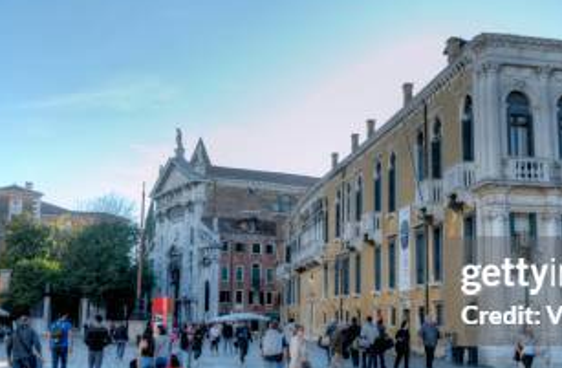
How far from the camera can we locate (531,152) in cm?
2496

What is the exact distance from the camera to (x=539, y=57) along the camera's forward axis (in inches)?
997

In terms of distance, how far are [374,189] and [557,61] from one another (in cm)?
1231

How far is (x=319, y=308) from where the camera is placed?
44.5m

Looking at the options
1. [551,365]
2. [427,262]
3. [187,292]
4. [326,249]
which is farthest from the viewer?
[187,292]

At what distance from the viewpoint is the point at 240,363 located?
26.1 m

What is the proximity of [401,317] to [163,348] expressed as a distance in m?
18.7

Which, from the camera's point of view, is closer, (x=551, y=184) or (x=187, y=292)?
(x=551, y=184)

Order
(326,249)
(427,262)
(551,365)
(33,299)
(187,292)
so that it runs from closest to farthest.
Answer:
(551,365), (427,262), (326,249), (33,299), (187,292)

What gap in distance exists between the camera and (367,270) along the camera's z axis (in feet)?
117

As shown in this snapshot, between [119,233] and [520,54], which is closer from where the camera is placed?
[520,54]

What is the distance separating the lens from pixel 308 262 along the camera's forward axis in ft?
154

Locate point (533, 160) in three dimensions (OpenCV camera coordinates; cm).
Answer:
(860, -81, 2438)

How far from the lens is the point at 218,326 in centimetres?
4640

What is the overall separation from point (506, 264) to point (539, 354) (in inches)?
118

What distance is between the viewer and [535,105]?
2499 centimetres

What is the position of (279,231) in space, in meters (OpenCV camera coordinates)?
(-0.10, 4.90, 76.18)

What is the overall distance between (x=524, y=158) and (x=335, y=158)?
2511cm

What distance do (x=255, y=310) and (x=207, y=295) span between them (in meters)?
5.01

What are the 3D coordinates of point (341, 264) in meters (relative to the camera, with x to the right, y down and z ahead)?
(3.36, 4.43, 40.34)

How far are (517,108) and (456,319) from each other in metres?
7.69

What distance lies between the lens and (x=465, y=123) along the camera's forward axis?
85.6ft

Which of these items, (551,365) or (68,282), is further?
(68,282)
